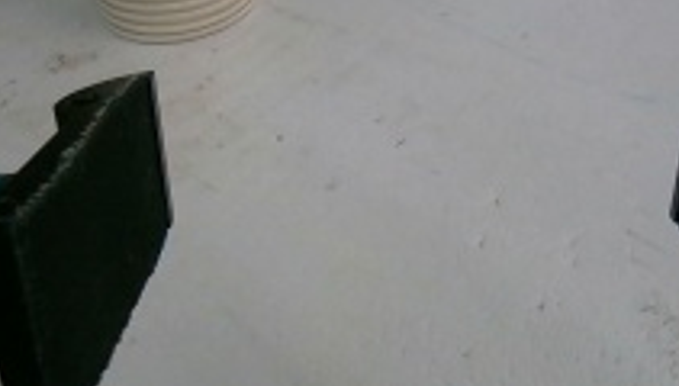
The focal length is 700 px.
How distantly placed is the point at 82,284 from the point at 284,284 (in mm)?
131

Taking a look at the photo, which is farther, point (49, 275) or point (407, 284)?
point (407, 284)

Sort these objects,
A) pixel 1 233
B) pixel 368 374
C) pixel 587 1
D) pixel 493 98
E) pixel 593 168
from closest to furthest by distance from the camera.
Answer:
pixel 1 233
pixel 368 374
pixel 593 168
pixel 493 98
pixel 587 1

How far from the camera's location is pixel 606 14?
1.011 feet

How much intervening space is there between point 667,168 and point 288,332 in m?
0.14

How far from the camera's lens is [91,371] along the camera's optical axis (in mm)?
87

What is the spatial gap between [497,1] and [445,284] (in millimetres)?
163

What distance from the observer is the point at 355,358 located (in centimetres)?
19.5

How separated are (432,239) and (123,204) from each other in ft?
0.46

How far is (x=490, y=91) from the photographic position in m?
0.27

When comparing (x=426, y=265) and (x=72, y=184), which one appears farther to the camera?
(x=426, y=265)

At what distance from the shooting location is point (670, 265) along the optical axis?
0.698 feet

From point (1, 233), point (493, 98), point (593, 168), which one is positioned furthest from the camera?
point (493, 98)

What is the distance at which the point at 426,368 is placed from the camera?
0.19 m

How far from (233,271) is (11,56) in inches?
6.23

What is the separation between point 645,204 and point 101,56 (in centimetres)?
22.3

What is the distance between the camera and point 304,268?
217 mm

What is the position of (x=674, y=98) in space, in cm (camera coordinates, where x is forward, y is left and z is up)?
(26.7, -13.1, 3.7)

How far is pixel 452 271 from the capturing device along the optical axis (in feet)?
0.70

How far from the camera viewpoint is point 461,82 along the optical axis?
27.7cm

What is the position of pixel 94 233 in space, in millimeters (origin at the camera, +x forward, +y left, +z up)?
(89, 30, -5)

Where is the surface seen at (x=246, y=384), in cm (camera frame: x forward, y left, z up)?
(19.2, 2.5, -5.1)

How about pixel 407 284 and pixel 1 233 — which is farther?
pixel 407 284
